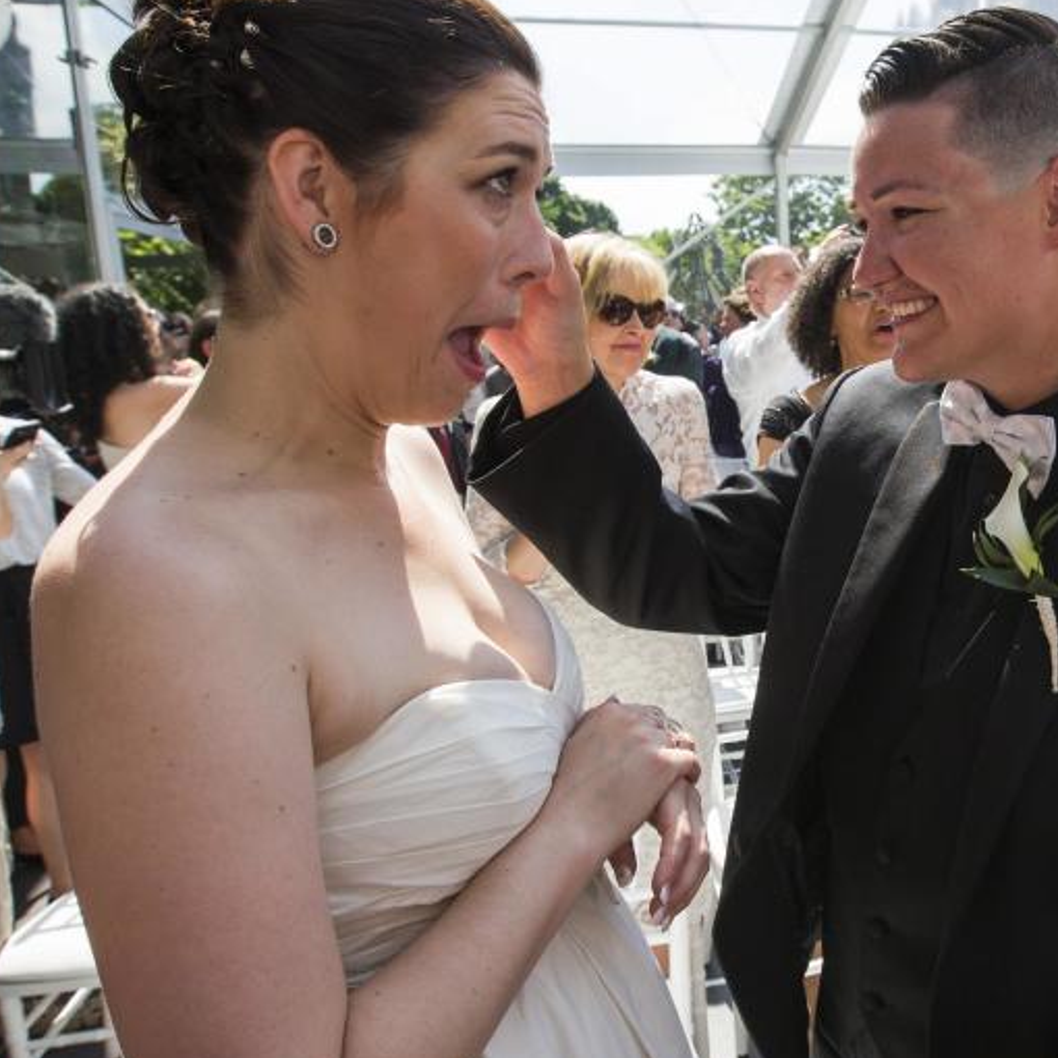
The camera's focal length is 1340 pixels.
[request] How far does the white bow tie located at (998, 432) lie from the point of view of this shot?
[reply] 1271 mm.
